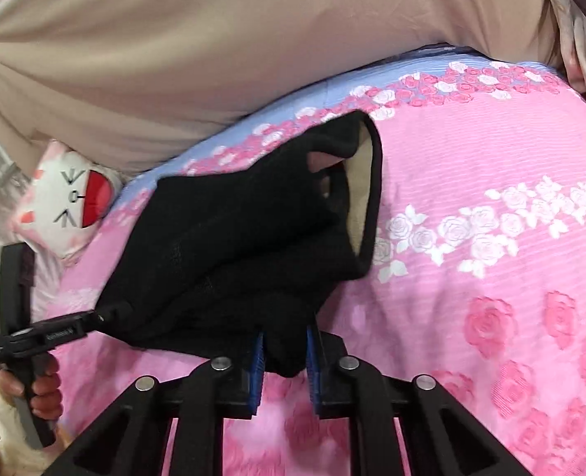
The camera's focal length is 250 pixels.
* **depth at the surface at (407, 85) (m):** 0.344
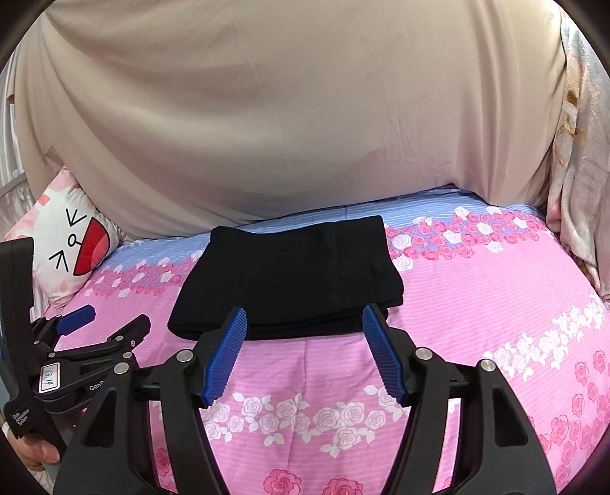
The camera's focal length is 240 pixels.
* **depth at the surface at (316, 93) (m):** 0.277
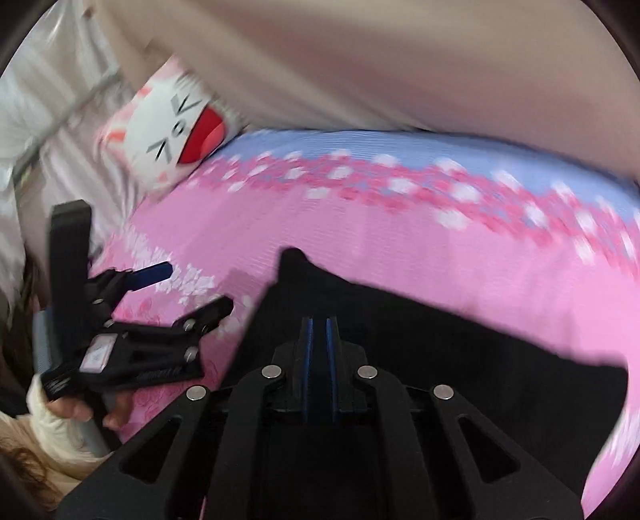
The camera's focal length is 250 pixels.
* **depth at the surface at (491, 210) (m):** 0.226
